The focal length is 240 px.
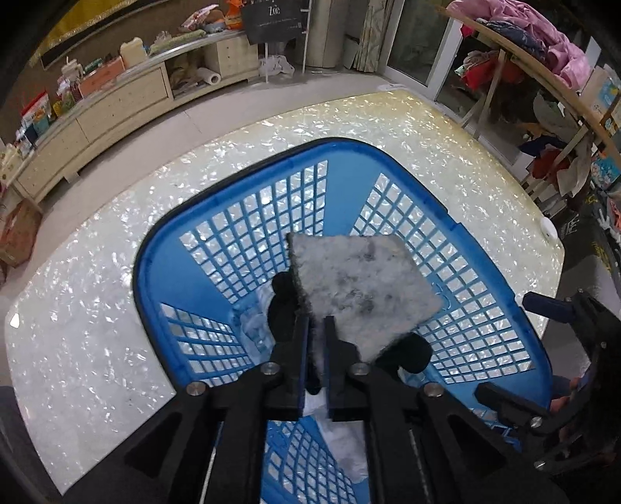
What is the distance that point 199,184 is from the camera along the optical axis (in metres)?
0.291

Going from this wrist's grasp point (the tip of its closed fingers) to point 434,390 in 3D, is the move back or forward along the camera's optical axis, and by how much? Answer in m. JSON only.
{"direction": "back", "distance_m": 0.071}

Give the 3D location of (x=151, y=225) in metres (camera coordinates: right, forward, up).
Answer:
(-0.216, 0.260, 0.046)

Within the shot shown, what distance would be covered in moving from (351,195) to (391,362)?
0.424ft

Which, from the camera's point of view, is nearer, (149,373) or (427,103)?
(149,373)

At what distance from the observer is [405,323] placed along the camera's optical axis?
0.131m

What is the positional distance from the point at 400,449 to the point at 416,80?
2.116m

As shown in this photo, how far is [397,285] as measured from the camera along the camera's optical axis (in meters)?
0.147

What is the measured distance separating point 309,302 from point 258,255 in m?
0.080

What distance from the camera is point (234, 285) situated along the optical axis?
0.198m

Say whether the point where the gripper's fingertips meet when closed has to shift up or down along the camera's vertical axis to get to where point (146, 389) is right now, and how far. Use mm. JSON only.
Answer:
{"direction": "down", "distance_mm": 104}

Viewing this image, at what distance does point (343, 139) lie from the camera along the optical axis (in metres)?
0.153

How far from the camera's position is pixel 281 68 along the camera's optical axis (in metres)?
1.253

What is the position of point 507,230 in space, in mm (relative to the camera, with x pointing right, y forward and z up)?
(345, 318, 53)

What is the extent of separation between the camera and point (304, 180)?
16.2 centimetres

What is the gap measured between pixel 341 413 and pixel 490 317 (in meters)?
0.146

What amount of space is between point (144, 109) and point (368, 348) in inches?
60.79

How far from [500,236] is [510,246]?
0.093 feet

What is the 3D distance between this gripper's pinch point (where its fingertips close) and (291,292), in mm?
43

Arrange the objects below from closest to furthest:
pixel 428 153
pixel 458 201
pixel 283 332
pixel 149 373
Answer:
pixel 283 332, pixel 149 373, pixel 458 201, pixel 428 153

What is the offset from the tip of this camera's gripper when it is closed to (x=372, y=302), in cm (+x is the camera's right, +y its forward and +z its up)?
(3.5, 0.5, 0.9)

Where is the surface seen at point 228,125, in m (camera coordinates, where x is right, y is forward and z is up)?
(-0.433, 1.010, 0.676)

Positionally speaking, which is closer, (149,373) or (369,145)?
(369,145)

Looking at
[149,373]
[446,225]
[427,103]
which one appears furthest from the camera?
[427,103]

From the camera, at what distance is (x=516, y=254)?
0.299m

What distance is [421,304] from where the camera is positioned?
143mm
